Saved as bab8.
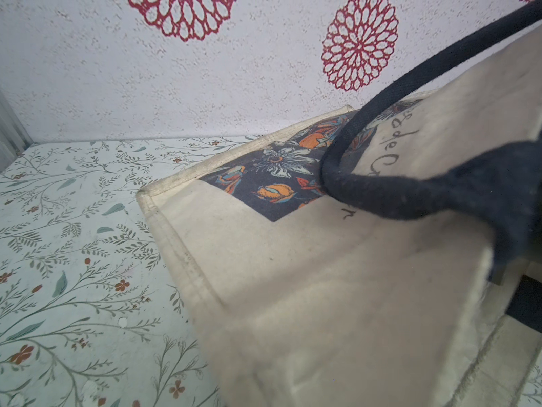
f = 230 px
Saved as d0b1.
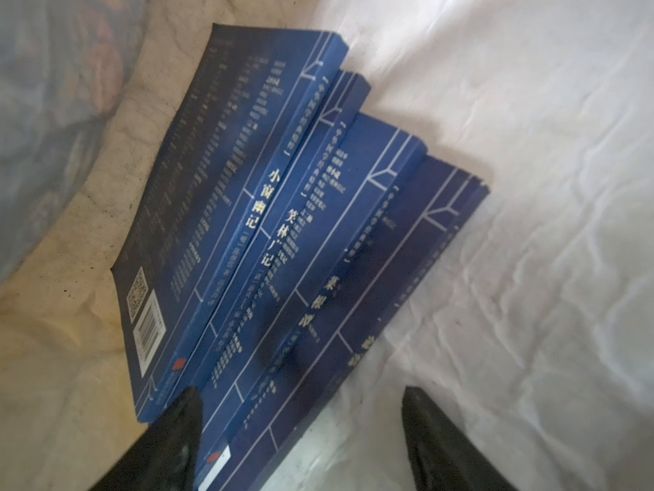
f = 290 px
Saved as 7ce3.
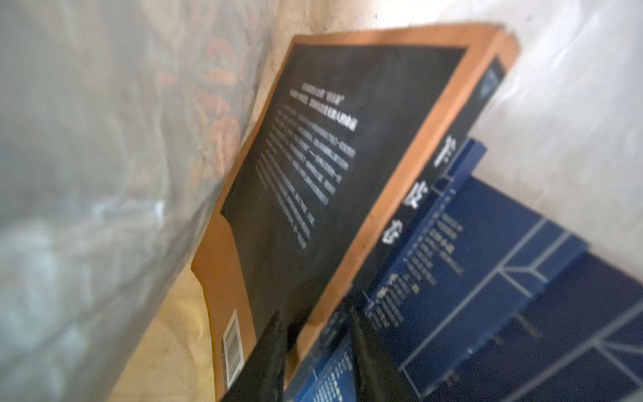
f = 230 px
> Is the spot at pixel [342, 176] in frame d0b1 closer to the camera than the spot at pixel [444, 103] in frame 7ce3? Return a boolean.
false
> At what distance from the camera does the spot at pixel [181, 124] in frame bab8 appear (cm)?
53.4
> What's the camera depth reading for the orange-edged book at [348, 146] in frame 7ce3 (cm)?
9.5
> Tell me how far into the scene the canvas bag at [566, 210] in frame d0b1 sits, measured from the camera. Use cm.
8.3
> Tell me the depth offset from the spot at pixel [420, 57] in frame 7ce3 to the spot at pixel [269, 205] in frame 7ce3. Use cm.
6.1
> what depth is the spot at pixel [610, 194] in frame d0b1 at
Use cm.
7.8
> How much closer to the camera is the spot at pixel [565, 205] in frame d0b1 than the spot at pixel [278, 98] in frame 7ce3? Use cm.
7.1
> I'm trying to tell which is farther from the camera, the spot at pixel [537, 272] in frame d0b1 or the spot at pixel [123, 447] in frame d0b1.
spot at pixel [123, 447] in frame d0b1
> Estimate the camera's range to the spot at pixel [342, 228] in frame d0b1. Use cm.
10.8
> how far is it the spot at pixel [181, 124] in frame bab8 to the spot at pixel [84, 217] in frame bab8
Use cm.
28.2
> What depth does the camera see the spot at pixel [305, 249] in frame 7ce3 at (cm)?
10.4
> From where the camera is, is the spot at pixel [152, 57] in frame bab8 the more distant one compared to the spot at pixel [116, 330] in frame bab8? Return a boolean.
true
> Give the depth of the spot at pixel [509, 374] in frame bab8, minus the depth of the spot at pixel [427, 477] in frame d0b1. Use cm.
12.1
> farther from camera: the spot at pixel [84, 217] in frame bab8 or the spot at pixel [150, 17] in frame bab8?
spot at pixel [150, 17] in frame bab8
